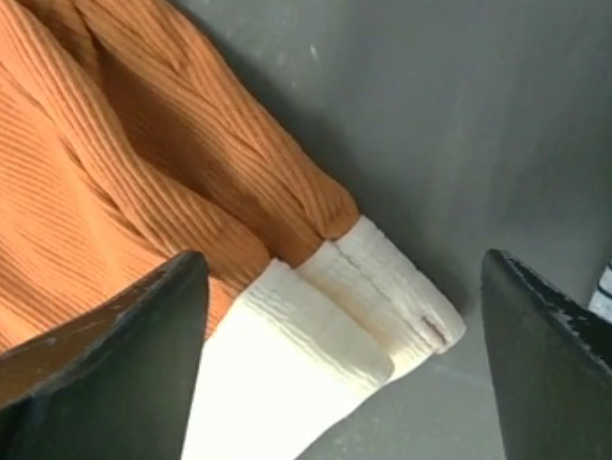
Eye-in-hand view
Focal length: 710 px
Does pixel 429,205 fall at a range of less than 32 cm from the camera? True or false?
True.
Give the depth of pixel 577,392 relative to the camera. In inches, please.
Approximately 3.5 in.
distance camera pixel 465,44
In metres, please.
Approximately 0.138 m.
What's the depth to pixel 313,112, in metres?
Approximately 0.157 m.
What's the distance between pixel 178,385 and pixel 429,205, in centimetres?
Approximately 6.6 cm.
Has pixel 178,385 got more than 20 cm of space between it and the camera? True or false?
False.
